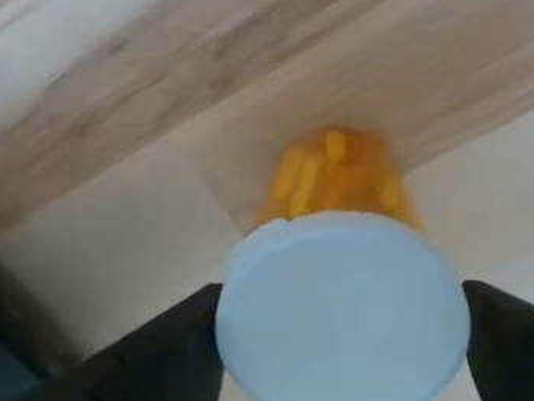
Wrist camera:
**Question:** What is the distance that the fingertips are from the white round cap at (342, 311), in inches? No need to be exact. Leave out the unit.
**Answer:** 1

